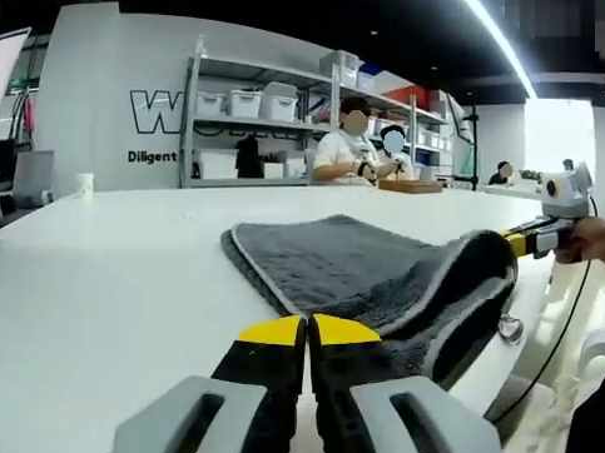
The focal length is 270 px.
Pixel (392, 200) and pixel (194, 118): distance in cm? Digits only.
179.8
What distance is pixel (204, 110) from the camera at in cm? Digits only.
212.9
What distance is pixel (203, 110) from the camera at in cm? Digits only.
212.5
